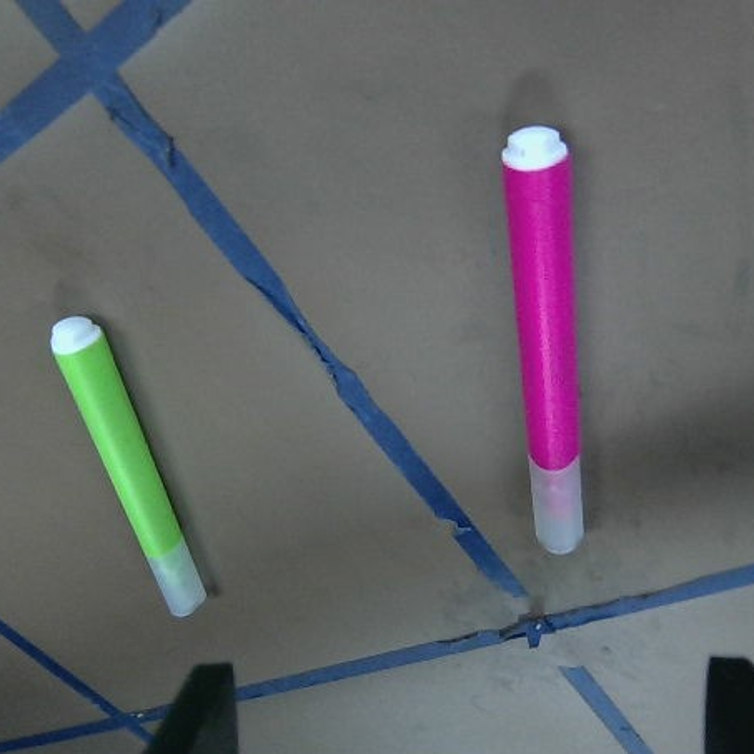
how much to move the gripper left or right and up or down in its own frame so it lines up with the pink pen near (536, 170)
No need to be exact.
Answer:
Right by 2 cm / up by 11 cm.
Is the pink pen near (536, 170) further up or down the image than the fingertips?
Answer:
Up.
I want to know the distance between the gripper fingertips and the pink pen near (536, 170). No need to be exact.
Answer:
Approximately 11 cm.
